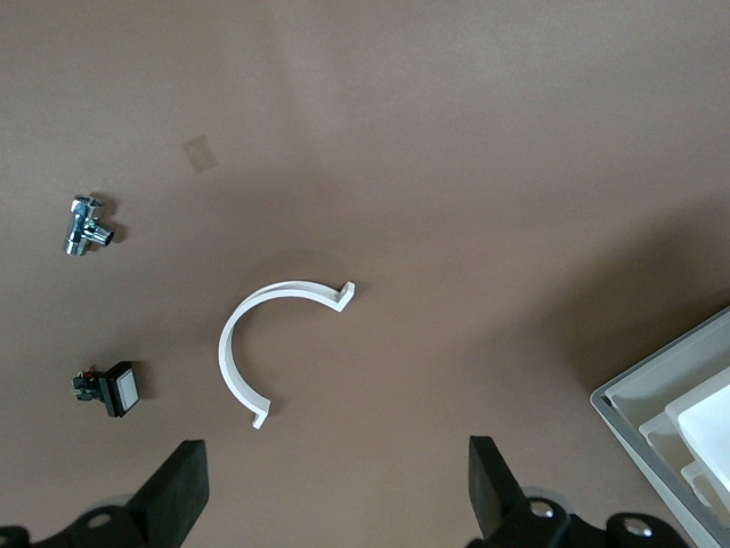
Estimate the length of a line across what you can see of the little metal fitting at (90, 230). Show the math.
Real size ≈ 5.2 cm
Opposite edges: (87, 250), (96, 198)
Size in pixels = √((96 − 87)² + (250 − 198)²) = 53 px
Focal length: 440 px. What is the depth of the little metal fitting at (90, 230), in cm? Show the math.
Depth = focal length × real size ÷ size in pixels = 440 × 5.2 ÷ 53 = 43.2 cm
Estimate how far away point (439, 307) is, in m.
0.475
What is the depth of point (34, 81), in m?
0.383
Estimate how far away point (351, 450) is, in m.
0.534
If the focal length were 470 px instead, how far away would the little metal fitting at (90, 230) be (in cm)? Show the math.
Depth = focal length × real size ÷ size in pixels = 470 × 5.2 ÷ 53 = 46.1 cm
